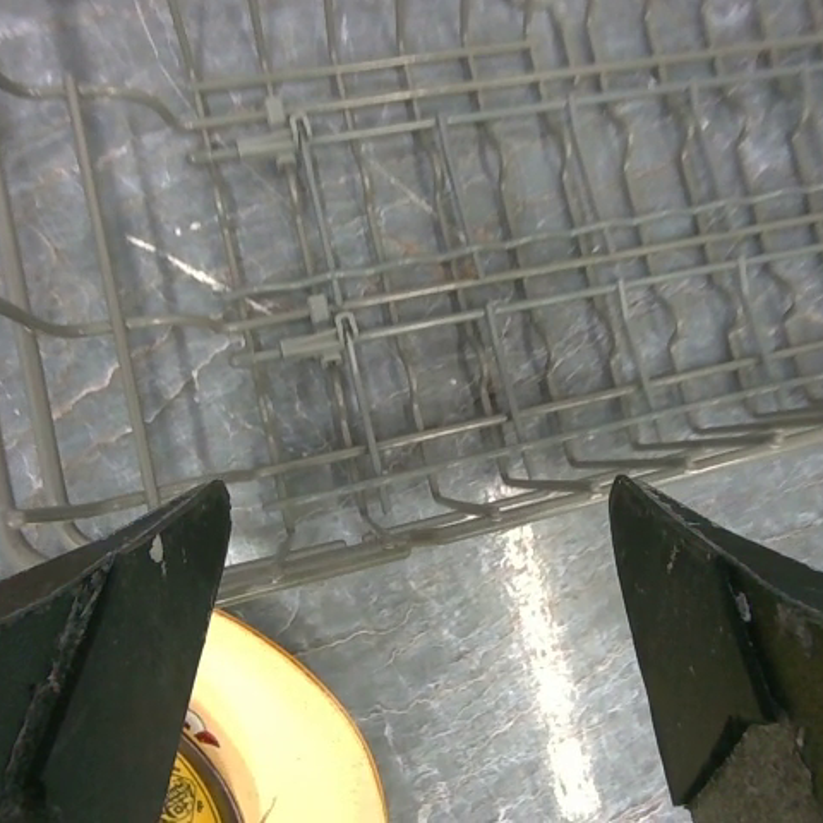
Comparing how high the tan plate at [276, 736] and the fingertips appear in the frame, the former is lower.
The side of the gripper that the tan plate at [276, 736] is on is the left.
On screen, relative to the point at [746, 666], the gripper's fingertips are higher.
